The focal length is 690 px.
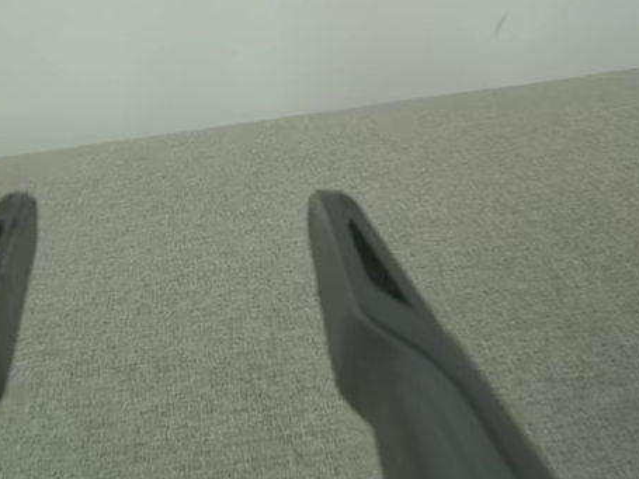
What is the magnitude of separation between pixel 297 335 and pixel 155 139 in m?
0.230

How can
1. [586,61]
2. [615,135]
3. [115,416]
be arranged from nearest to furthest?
[115,416], [615,135], [586,61]

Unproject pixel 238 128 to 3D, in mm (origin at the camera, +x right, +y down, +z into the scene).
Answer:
(-55, -74, 458)

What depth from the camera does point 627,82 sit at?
1.594ft

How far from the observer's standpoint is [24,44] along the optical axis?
0.548 meters

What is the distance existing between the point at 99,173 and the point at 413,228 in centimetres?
19.8

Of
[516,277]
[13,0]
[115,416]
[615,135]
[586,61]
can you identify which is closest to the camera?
[115,416]

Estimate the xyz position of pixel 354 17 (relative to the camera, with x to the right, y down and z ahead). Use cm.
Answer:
(3.0, -19.2, 59.9)

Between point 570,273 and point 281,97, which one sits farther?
point 281,97

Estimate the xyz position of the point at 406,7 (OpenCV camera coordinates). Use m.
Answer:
(0.074, -0.200, 0.605)

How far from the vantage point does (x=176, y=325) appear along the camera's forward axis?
281 millimetres

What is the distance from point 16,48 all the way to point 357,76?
306 mm

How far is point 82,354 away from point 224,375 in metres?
0.060

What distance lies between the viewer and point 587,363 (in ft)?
0.867

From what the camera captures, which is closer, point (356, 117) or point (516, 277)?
point (516, 277)

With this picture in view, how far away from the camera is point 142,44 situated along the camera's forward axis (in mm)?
570

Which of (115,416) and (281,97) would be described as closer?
(115,416)

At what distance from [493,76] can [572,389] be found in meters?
0.450

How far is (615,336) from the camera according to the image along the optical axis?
0.898 ft

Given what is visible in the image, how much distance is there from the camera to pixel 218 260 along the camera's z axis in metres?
0.316

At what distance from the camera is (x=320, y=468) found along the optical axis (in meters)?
0.231

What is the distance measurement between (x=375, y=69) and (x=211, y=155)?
0.258m

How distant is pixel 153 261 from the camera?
12.47 inches
